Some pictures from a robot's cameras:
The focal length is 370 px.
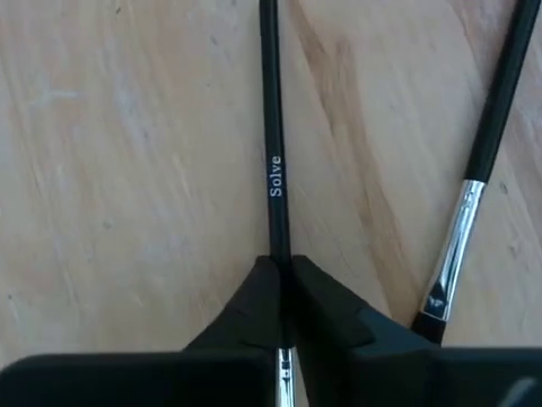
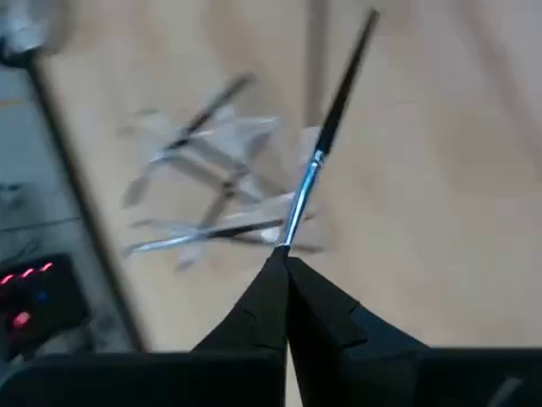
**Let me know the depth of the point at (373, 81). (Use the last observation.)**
27.7 centimeters

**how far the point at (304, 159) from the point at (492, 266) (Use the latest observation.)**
15.7 centimeters

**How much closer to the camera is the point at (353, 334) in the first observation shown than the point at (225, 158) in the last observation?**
30.6 centimeters

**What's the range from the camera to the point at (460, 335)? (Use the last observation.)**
26.4 centimeters

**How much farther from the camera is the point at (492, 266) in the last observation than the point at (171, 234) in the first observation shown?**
14.9 centimeters

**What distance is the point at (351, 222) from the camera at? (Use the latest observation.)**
30.1 centimeters

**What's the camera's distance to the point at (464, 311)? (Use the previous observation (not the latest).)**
10.0 centimeters

